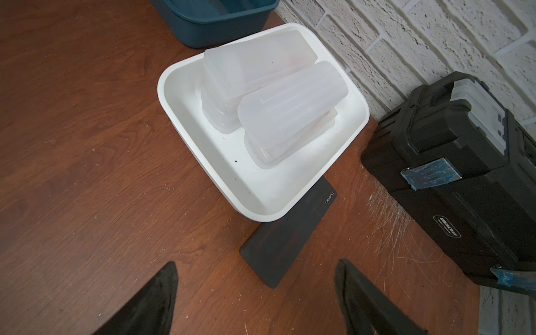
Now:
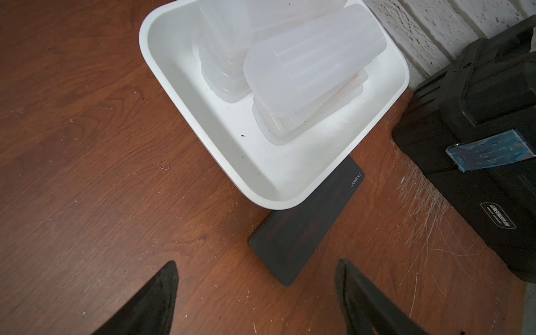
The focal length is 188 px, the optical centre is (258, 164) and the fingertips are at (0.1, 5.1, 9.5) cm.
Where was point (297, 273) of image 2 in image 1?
[281, 278]
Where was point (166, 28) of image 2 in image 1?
[177, 78]
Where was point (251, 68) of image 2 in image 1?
[244, 112]
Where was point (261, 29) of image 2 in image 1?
[251, 82]
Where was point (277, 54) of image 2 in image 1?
[263, 101]
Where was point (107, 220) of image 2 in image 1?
[121, 234]
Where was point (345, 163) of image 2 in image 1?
[320, 183]
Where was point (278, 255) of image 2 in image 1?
[265, 261]
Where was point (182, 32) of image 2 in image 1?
[188, 80]
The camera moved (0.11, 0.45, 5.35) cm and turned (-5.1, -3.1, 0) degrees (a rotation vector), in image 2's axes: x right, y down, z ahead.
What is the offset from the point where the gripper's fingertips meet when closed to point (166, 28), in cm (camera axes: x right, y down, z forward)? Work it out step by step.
Match in image 1: (177, 78)
Lens distortion: small
With the camera's turn undone = (177, 78) rotated by (5.1, 3.1, 0) degrees = (185, 59)
Shift in y = 59 - 28 = 31 px
Pixels from centre = 59 - 164 = -105 px
Depth = (focal length · move down - pixels from centre · move ahead) / shift = (188 · 0.45 - (-105) · 5.35) / 31 = (84.6 - (-561.75)) / 31 = 646.35 / 31 = 20.9 cm
Right of the camera ≈ -10.2 cm
Down from the camera ≈ -14.1 cm
From the fingertips = (right, down, depth) - fingertips = (-10.2, -14.1, 20.9) - (0.1, 5.1, 9.5) = (-10.3, -19.2, 11.4) cm
Between the fingers? no
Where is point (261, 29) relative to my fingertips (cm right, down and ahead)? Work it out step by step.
Match in image 1: (251, 82)
Lens distortion: small
With the camera's turn undone = (251, 82) rotated by (5.1, 3.1, 0) degrees = (261, 61)
Shift in y = 61 - 29 = 32 px
Pixels from centre = 61 - 164 = -103 px
Depth = (focal length · move down - pixels from centre · move ahead) / shift = (188 · 0.45 - (-103) · 5.35) / 32 = (84.6 - (-551.05)) / 32 = 635.65 / 32 = 19.9 cm
Right of the camera ≈ 0.3 cm
Down from the camera ≈ -13.4 cm
From the fingertips = (right, down, depth) - fingertips = (0.3, -13.4, 19.9) - (0.1, 5.1, 9.5) = (0.2, -18.5, 10.4) cm
Between the fingers? no
